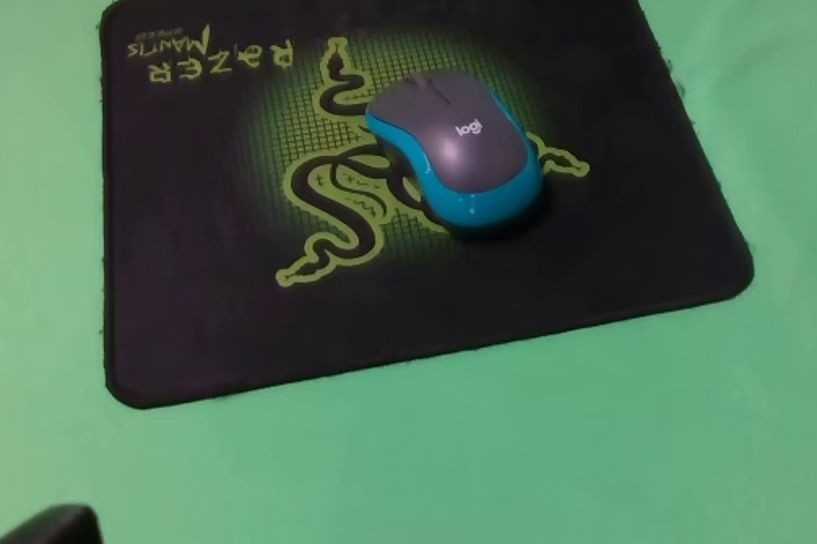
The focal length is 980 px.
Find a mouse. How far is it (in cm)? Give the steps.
Location: (466, 148)
Endpoints: (418, 179), (509, 111)
Size in pixels = √((509 - 418)² + (179 - 111)²) = 114 px
True size ≈ 5.0 cm
Depth = focal length · true size / size in pixels = 980 · 5.0 / 114 = 43.0 cm
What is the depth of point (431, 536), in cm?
36.4
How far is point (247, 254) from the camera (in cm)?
43.0
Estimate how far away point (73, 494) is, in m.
0.37
